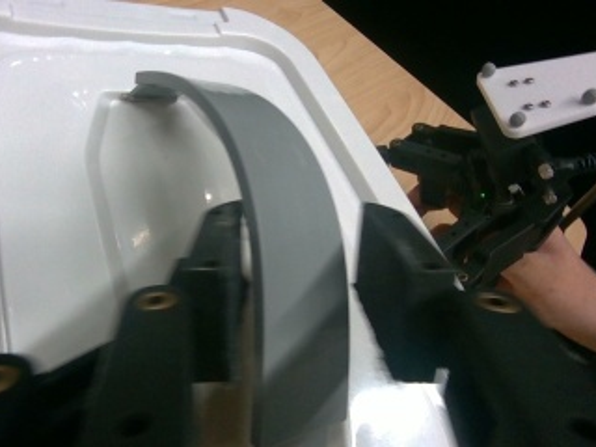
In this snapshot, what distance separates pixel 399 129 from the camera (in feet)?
1.434

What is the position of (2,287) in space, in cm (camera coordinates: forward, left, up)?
(8.9, 7.0, -1.5)

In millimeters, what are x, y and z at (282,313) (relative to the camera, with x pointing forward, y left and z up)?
(79, 3, -18)

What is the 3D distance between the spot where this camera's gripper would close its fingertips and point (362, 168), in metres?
0.076

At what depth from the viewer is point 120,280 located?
0.347 ft

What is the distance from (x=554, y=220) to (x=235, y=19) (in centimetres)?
19.7

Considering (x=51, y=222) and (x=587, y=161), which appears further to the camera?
(x=587, y=161)

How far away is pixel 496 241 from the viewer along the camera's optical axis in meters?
0.225

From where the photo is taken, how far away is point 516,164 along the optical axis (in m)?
0.222

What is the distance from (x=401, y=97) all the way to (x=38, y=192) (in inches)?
17.17

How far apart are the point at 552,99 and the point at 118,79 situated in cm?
19.8

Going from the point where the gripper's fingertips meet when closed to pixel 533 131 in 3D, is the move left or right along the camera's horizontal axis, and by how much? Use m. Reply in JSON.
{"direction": "right", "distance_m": 0.108}

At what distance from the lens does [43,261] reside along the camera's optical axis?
0.316 feet

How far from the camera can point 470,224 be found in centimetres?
23.2

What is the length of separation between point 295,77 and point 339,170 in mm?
54

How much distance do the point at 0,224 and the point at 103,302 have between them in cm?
3.2

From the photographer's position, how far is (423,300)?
0.074 metres

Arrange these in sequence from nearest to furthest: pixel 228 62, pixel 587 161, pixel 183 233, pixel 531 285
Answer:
pixel 183 233, pixel 228 62, pixel 587 161, pixel 531 285

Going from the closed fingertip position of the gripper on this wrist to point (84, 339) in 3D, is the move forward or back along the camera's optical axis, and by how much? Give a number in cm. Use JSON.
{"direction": "back", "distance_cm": 2.0}

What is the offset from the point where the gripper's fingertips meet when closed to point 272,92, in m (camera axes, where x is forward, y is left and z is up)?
(0.076, 0.012, 0.069)

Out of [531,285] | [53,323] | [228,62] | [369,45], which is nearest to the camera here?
[53,323]

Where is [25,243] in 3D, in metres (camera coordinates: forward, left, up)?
(0.096, 0.069, -0.005)

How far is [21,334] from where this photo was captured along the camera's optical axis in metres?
0.087

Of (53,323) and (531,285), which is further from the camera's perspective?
(531,285)

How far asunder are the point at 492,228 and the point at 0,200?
0.229m

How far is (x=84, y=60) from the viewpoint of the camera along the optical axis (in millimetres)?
156
